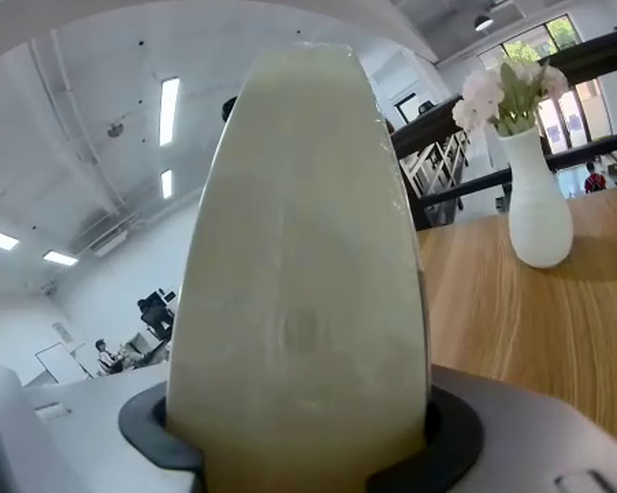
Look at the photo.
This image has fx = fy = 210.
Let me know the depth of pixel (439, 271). 0.4m
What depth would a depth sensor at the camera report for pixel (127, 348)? 3.7m
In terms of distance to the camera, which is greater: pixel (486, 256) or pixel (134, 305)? Pixel (134, 305)
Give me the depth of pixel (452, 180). 1.5m
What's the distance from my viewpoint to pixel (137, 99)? 2.0m
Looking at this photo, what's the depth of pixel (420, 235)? 0.5m
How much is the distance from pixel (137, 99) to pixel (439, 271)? 3.8m
